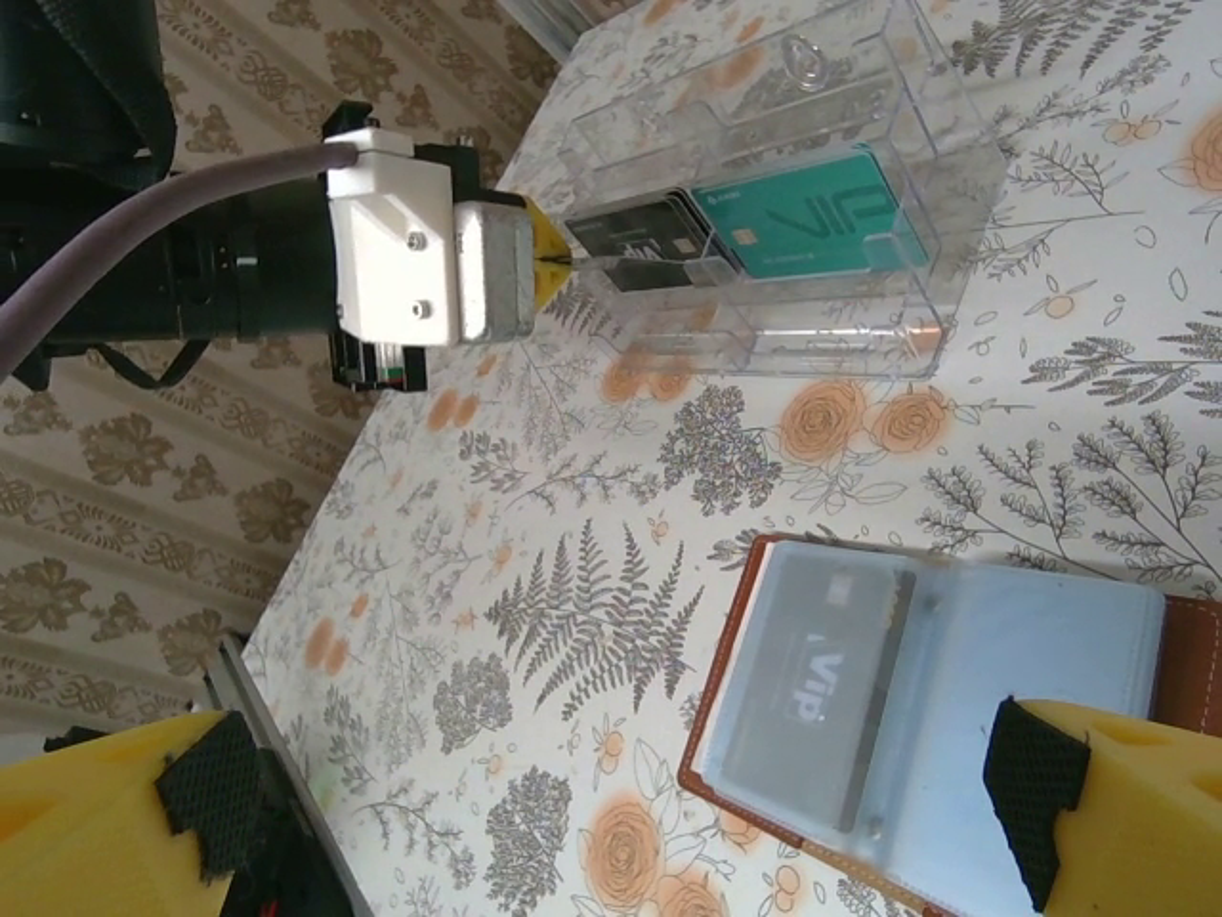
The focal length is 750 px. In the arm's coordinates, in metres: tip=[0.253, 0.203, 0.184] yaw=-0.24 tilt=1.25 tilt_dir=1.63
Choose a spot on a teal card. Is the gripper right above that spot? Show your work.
Teal card: pixel (825, 218)
Going straight down, the gripper lands at: (1073, 900)
Gap right in the image ≈ 0.015 m, after correcting for the viewing angle (in raw pixels, the point is left of the landing spot)
Gap up in the image ≈ 0.226 m
Image right, in the arm's axes = (cos(yaw), sin(yaw)) = (cos(-0.24), sin(-0.24)) = (0.971, -0.238)
Image up, in the arm's axes = (-sin(yaw), cos(yaw)) = (0.238, 0.971)
Move = gap right * image right + gap up * image up = 0.015 * (0.971, -0.238) + 0.226 * (0.238, 0.971) = (0.068, 0.216) m
Target = tip + move = (0.253, 0.203) + (0.068, 0.216) = (0.321, 0.419) m
Length of the move = sqrt(0.068^2 + 0.216^2) = 0.226 m
Lined up (within 0.02 m)? 0.226 >= 0.02, so no
